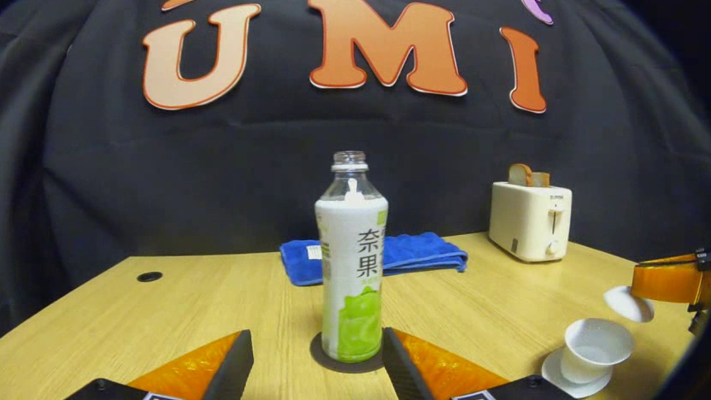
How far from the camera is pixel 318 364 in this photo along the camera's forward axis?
0.226 m

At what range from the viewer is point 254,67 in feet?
1.697

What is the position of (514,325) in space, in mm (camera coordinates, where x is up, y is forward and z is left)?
(-172, 273, -213)

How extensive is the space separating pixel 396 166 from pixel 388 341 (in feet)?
1.705

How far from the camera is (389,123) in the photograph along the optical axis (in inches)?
23.54

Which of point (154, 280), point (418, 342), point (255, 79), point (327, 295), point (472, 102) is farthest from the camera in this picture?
point (472, 102)

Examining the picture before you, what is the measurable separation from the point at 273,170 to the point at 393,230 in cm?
31.6

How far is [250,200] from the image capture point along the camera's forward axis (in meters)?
0.563

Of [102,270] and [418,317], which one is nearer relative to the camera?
[418,317]

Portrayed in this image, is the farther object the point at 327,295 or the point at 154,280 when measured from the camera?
the point at 154,280

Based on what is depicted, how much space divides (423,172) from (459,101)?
0.760ft

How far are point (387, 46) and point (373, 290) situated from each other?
24.34 inches

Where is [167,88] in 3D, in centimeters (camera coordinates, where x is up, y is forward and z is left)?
(30.8, 47.4, 41.6)

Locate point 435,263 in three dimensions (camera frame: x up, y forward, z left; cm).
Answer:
(-13.0, 47.9, -15.1)

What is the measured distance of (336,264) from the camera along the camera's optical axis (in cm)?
21.5

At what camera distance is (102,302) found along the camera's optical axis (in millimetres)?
274

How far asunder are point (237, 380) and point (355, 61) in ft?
2.171

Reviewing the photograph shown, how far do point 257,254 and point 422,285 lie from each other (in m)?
0.380

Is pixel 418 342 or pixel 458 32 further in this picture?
pixel 458 32

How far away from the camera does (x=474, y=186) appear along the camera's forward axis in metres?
0.664

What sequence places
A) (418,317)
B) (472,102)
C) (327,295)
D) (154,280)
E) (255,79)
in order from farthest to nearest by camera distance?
(472,102), (255,79), (154,280), (418,317), (327,295)

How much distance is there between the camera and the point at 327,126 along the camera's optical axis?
57.2 cm

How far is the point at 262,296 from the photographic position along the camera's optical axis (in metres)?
0.384
